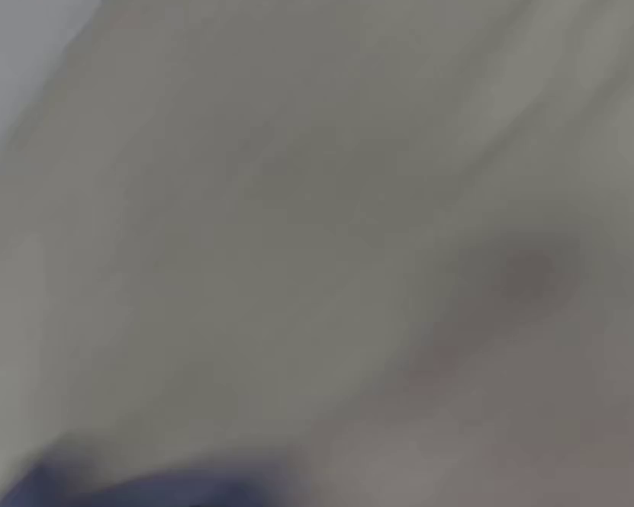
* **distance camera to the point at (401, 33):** 20.6cm.
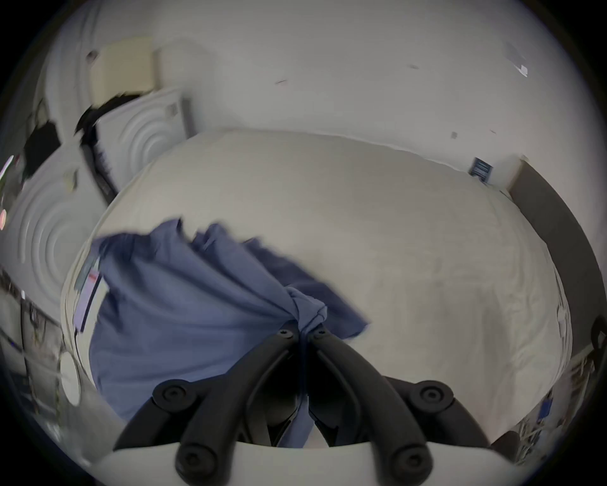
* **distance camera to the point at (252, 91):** 68.2cm.
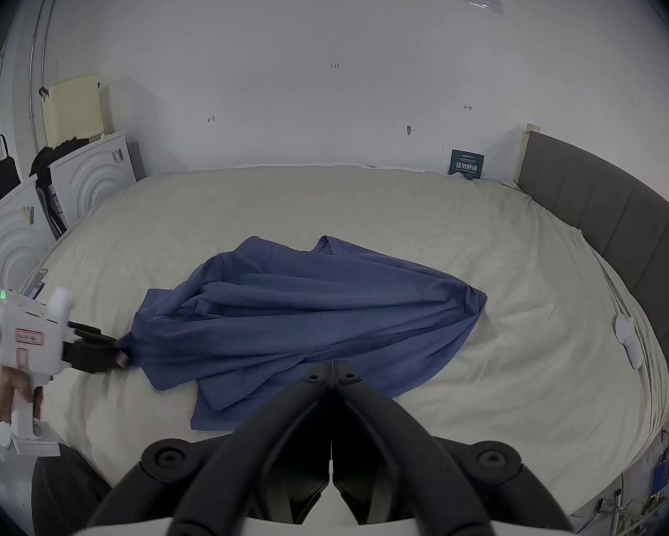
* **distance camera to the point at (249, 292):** 30.3cm.
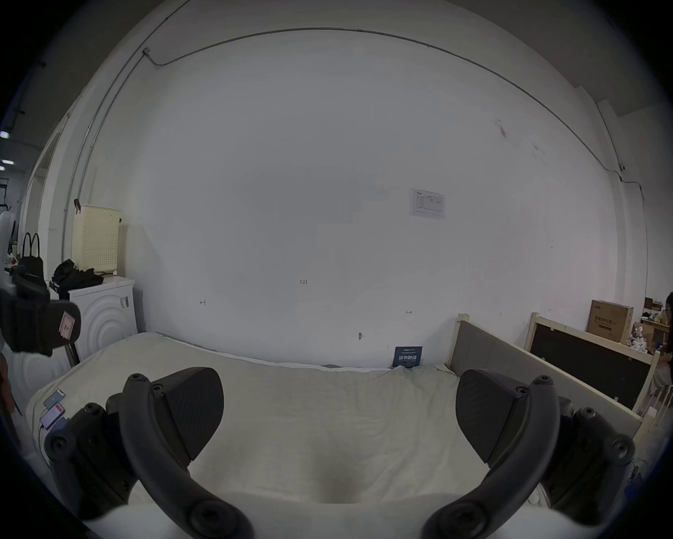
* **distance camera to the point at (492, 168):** 109.2cm.
